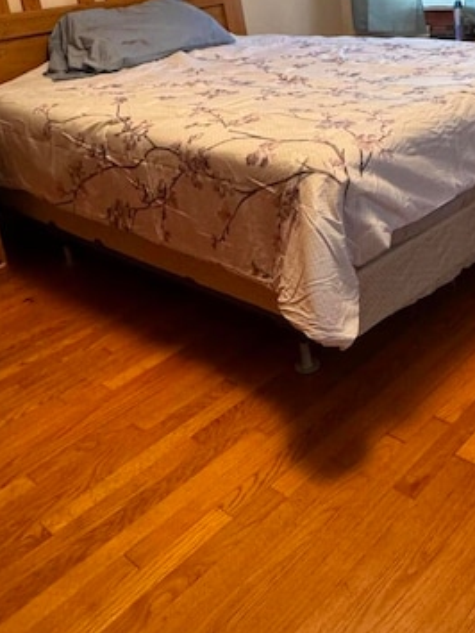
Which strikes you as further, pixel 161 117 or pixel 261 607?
pixel 161 117

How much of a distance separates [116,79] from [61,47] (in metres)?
0.41

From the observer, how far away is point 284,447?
1747 millimetres

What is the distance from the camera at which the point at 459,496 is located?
1.51 metres

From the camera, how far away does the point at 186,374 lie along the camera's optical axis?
82.2 inches

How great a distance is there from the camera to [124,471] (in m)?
1.80

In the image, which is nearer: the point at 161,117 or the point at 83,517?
the point at 83,517

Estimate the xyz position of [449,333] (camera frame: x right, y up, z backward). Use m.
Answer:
(0.64, -0.05, -2.01)

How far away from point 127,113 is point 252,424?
40.7 inches

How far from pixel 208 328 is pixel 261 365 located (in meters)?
0.30

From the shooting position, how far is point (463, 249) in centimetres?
197

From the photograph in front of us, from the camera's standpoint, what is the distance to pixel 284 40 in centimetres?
309

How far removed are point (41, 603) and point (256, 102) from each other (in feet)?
4.52

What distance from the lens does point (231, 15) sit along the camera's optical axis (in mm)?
3548

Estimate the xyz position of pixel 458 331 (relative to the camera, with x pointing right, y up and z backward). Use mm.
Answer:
(668, -43, -2006)

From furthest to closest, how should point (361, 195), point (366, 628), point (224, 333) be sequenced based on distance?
point (224, 333)
point (361, 195)
point (366, 628)

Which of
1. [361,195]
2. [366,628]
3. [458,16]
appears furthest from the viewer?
[458,16]

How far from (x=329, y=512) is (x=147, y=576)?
376mm

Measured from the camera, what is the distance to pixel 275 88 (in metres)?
2.24

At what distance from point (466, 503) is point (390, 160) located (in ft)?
2.59

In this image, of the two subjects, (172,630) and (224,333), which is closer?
(172,630)

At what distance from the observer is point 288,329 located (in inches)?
83.4

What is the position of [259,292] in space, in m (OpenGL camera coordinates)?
(0.07, 0.07, -1.84)
